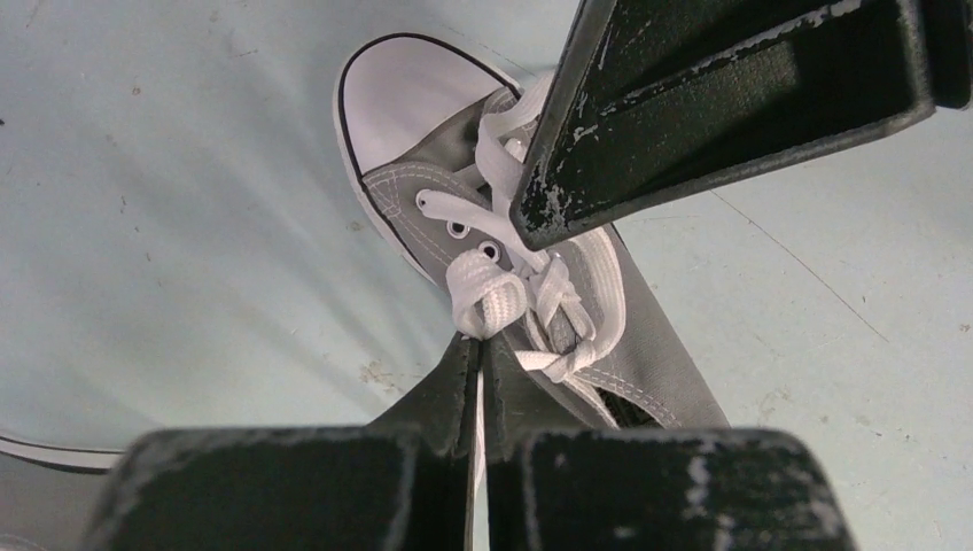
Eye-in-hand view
The shoe at pixel (437, 115) lies ahead of the gripper tips, along the gripper axis, by 10 cm.
To bring the tool in line with the shoe at pixel (437, 115), nudge it left.
